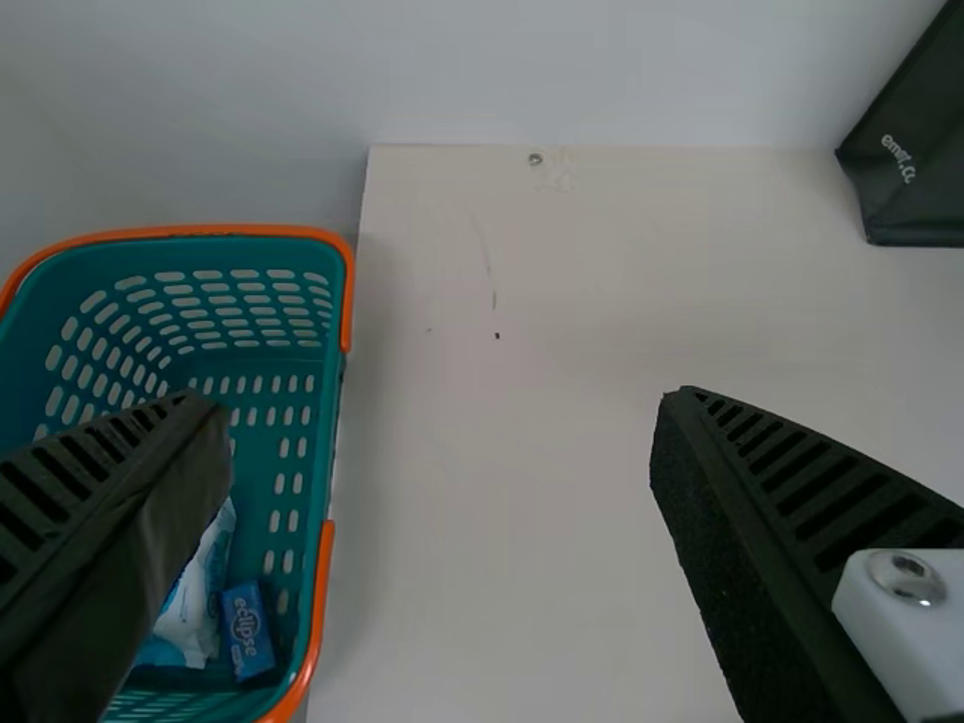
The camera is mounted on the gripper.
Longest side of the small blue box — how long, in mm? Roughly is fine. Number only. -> 76
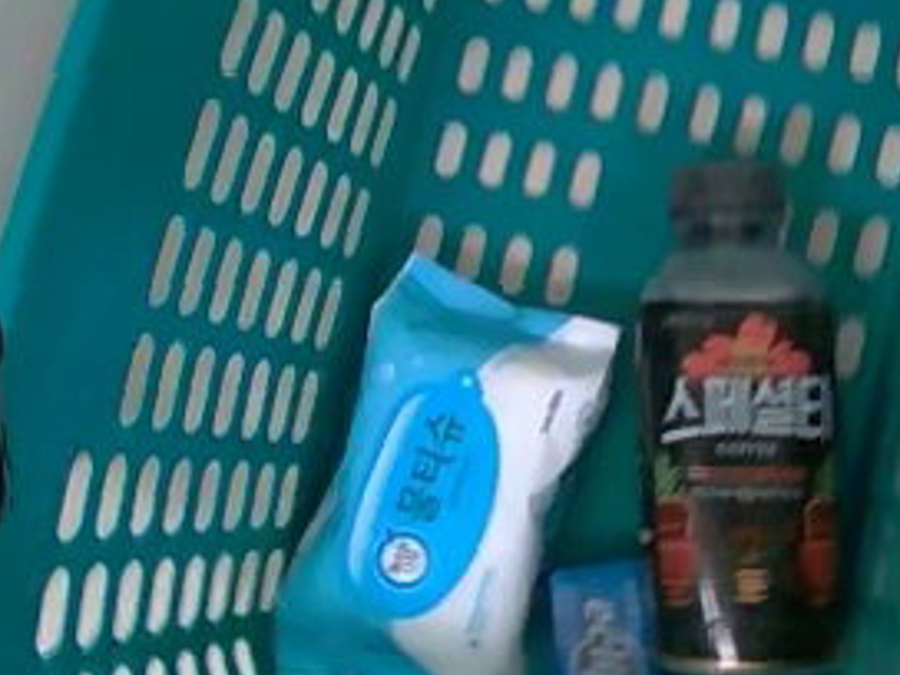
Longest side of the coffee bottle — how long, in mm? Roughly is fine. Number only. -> 163
